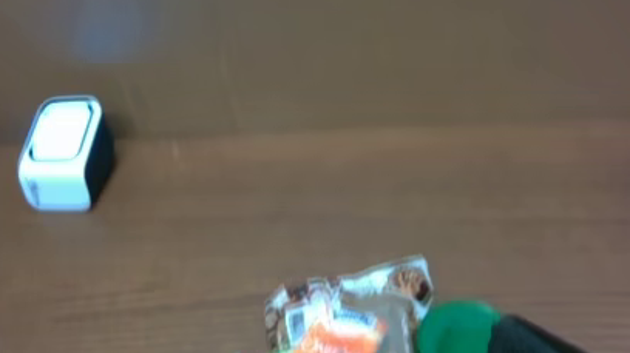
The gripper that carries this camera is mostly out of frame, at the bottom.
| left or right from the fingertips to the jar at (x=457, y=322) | right |
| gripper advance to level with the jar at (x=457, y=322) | 18.4 centimetres |
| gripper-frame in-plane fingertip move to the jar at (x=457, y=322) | 13.7 centimetres to the right, then 16.6 centimetres down |
